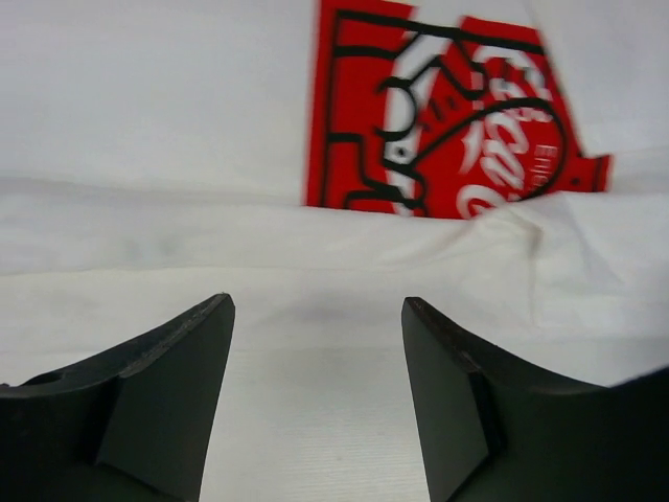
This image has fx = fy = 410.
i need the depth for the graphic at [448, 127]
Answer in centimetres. 29.8 cm, roughly.
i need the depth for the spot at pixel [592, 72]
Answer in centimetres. 31.5 cm, roughly.
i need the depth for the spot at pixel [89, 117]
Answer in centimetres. 24.6 cm, roughly.
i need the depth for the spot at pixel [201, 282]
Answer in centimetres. 27.9 cm, roughly.
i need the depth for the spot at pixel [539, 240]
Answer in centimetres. 32.9 cm, roughly.
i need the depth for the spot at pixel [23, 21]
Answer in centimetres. 23.0 cm, roughly.
